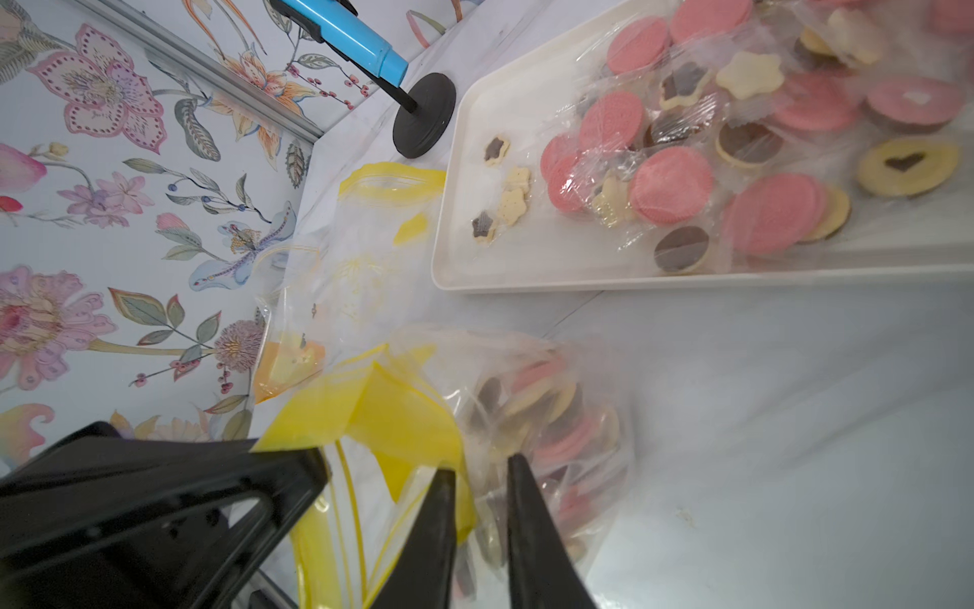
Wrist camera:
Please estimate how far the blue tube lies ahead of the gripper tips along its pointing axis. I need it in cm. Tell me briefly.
About 31.7cm along the axis.
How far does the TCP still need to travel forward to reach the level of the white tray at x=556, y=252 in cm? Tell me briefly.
20.1cm more.
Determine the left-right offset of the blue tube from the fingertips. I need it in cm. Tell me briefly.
About 12.2cm left, I think.
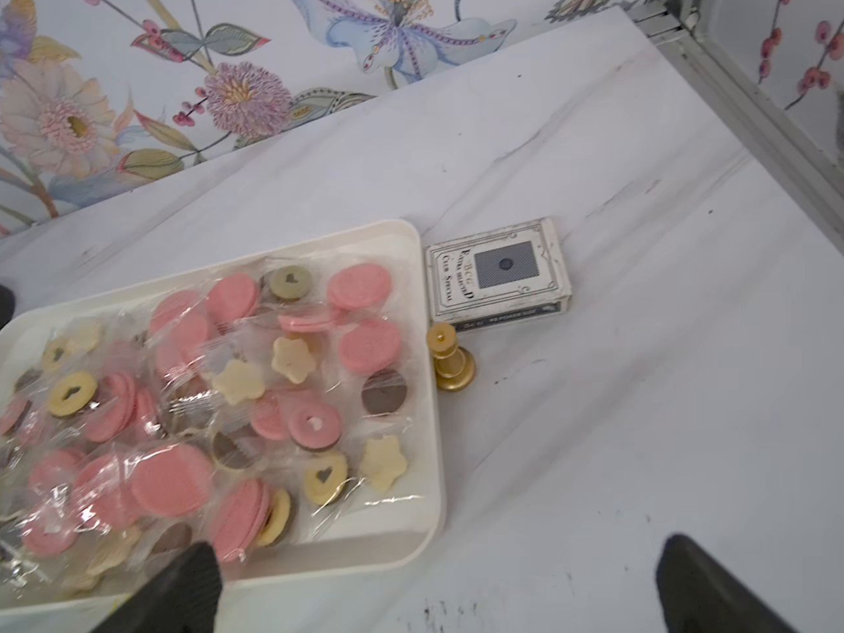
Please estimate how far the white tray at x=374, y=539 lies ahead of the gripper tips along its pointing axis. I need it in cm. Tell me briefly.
About 10.5cm along the axis.
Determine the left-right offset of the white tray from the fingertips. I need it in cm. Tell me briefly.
About 3.3cm left, I think.
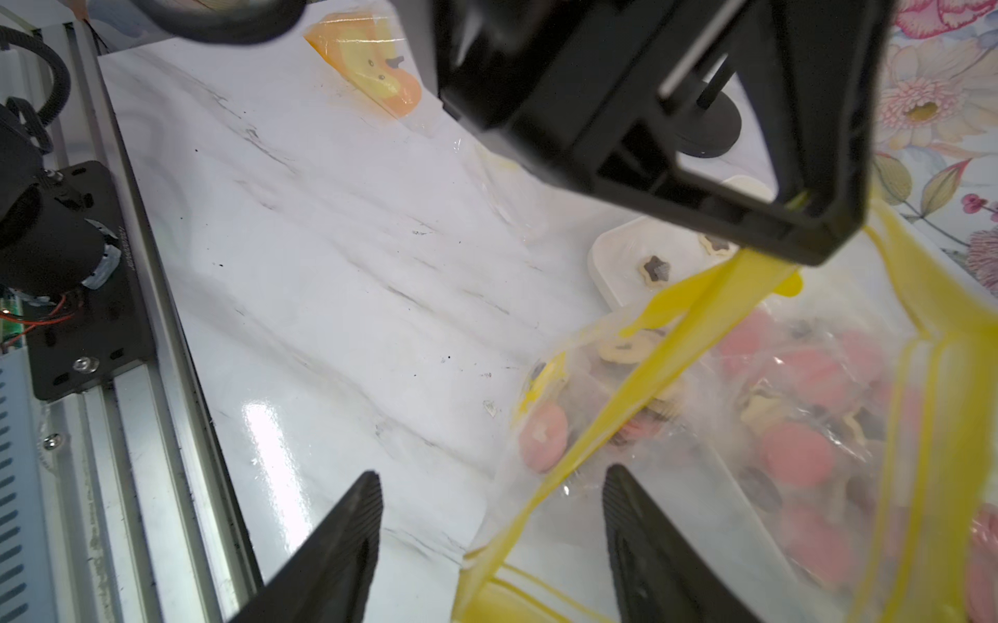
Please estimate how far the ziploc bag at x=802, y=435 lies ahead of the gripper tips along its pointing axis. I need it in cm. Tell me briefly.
About 12.8cm along the axis.
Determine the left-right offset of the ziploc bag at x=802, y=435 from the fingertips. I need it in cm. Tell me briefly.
About 23.1cm right, I think.
